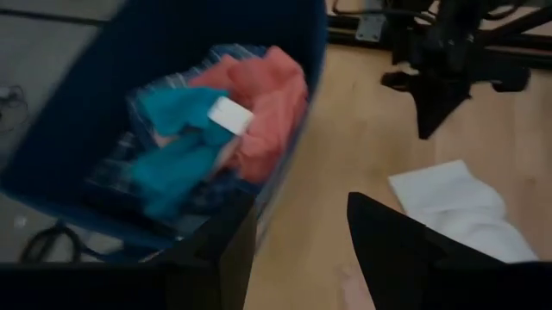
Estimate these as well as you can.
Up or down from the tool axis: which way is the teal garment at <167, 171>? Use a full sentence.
For pointing at the teal garment at <167, 171>, the required vertical shift in the gripper's own frame is down.
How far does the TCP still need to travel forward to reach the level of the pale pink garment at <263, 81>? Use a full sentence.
Counting only the direction the gripper points, the pale pink garment at <263, 81> is ahead of the jaw tips by 10.9 in.
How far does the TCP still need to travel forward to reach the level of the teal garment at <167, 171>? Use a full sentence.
Counting only the direction the gripper points, the teal garment at <167, 171> is ahead of the jaw tips by 8.7 in.
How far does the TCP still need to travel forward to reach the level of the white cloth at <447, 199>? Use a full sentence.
Counting only the direction the gripper points, the white cloth at <447, 199> is ahead of the jaw tips by 12.3 in.
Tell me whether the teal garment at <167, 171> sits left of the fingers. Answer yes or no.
yes
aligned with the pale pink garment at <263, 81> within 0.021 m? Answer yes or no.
no
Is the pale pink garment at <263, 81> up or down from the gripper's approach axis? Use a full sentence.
For pointing at the pale pink garment at <263, 81>, the required vertical shift in the gripper's frame is up.
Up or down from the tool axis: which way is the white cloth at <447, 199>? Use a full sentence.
For pointing at the white cloth at <447, 199>, the required vertical shift in the gripper frame is down.
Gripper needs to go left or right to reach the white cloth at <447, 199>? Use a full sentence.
With respect to the fingers, the white cloth at <447, 199> is located on the right.
